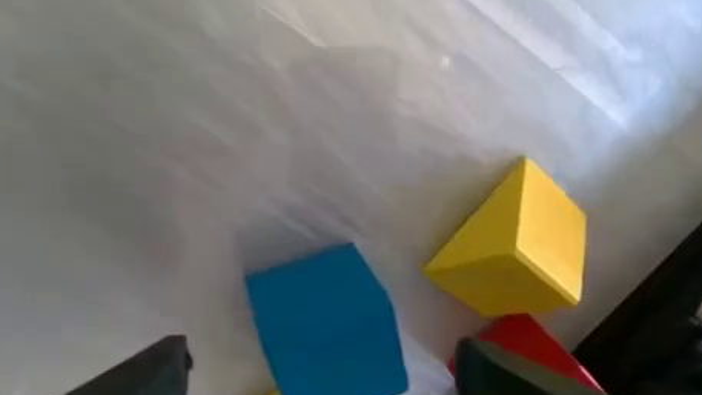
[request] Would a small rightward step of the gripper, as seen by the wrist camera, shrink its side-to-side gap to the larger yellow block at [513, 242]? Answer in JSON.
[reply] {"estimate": "yes"}
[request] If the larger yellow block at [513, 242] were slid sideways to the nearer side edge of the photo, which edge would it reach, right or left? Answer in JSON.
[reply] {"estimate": "right"}
